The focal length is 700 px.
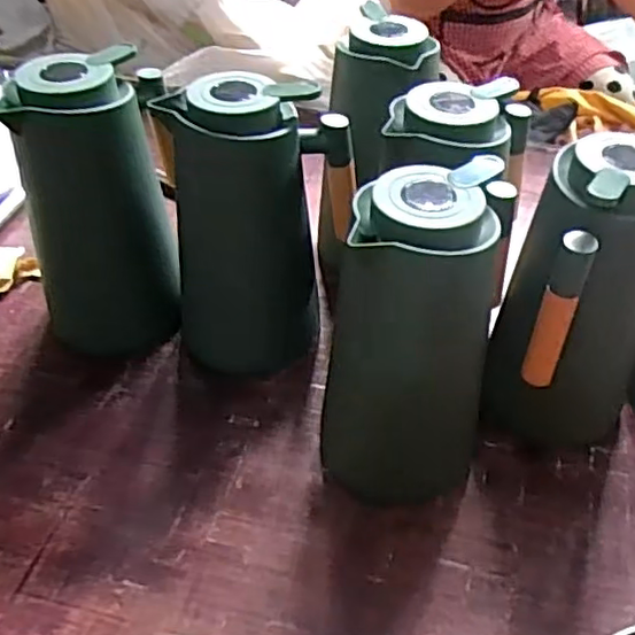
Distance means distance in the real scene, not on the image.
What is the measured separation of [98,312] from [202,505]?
0.204 metres

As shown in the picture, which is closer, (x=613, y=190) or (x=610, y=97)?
(x=613, y=190)

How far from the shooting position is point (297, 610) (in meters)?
0.512

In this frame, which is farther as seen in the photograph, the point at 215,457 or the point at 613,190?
the point at 215,457

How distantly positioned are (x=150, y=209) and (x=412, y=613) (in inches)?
15.96

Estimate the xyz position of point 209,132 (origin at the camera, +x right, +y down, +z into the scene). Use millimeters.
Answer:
(-80, -140, 538)

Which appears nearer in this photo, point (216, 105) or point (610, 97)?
point (216, 105)

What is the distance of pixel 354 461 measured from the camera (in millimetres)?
564

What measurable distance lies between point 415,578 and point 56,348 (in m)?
0.406

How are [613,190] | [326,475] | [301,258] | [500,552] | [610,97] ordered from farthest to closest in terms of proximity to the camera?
[610,97], [301,258], [326,475], [500,552], [613,190]

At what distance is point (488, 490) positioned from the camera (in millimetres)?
577

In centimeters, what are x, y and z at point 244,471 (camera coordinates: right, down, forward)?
(-6.0, 12.8, 59.6)

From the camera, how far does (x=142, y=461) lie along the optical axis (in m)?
0.602

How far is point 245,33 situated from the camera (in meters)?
1.325

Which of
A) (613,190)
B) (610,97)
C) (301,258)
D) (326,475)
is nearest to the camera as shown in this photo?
(613,190)

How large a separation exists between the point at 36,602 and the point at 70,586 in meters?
0.024

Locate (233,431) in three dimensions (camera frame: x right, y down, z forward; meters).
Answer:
(-0.072, 0.100, 0.629)

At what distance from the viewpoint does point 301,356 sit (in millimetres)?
680

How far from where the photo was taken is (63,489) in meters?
0.586

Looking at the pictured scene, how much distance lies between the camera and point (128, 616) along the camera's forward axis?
1.688 feet

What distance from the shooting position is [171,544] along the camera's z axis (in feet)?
1.809

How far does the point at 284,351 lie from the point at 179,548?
0.206 metres

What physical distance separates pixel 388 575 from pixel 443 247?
0.258 m
